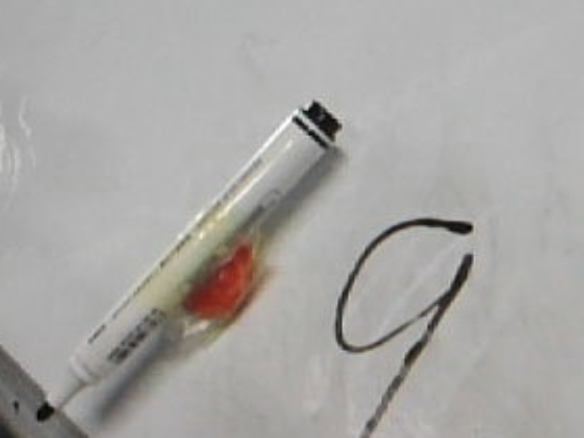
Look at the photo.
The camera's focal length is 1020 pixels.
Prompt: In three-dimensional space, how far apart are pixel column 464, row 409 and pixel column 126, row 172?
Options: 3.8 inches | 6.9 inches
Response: 6.9 inches

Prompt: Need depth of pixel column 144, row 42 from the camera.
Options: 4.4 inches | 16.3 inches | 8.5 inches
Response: 16.3 inches

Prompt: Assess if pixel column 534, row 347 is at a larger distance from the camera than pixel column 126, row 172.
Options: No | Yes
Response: No

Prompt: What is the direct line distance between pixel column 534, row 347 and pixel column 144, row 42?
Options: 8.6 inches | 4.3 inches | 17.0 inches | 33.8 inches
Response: 8.6 inches

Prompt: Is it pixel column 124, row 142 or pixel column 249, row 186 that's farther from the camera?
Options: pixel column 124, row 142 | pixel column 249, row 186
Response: pixel column 124, row 142

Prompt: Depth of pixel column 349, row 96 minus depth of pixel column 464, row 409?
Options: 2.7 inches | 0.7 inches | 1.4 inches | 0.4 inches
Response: 2.7 inches

